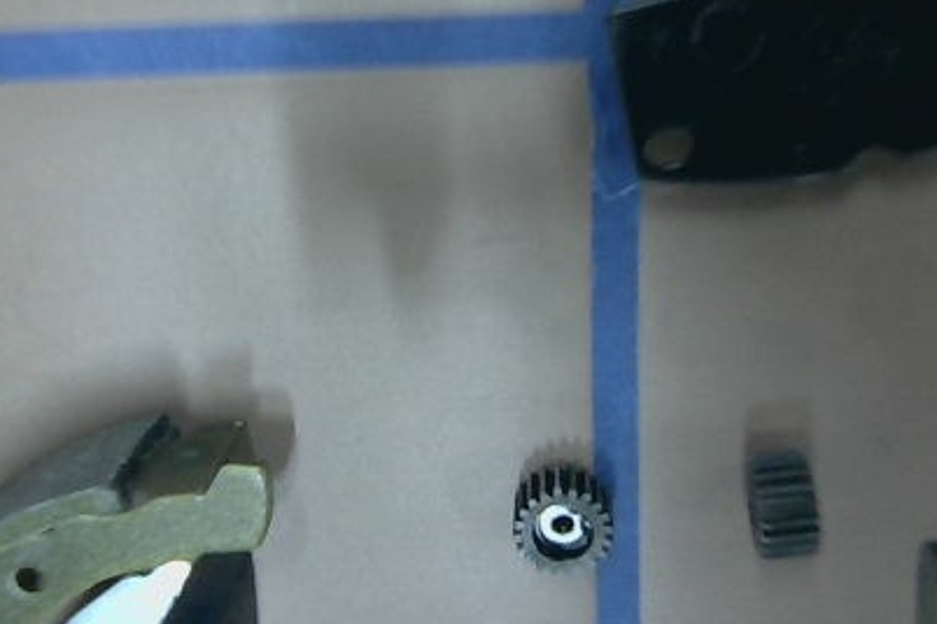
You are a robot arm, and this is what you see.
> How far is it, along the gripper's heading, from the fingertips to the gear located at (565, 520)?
Counting only the direction the gripper points, the gear located at (565, 520) is ahead of the jaw tips by 7 centimetres.
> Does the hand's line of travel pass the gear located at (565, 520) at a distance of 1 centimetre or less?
no
